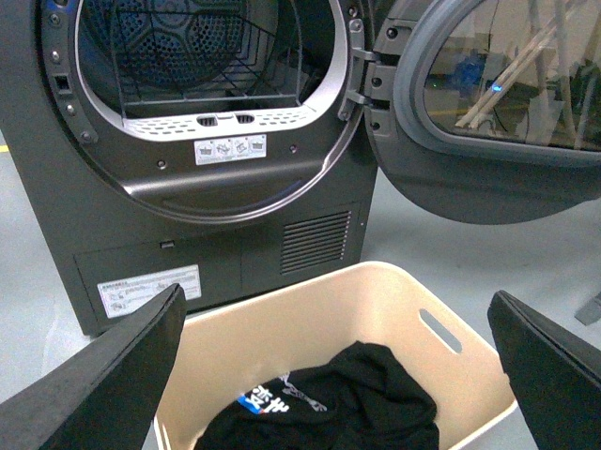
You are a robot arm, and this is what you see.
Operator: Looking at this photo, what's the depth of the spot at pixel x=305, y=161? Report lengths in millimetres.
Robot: 655 millimetres.
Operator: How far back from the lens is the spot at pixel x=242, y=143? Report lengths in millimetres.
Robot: 601 millimetres.
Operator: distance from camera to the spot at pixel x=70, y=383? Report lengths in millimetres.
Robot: 64 millimetres.
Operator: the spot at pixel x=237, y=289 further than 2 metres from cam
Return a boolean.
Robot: False
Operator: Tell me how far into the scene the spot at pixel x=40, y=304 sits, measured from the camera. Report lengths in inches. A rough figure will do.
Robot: 29 inches.
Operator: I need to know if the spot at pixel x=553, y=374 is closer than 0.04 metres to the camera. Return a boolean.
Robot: False
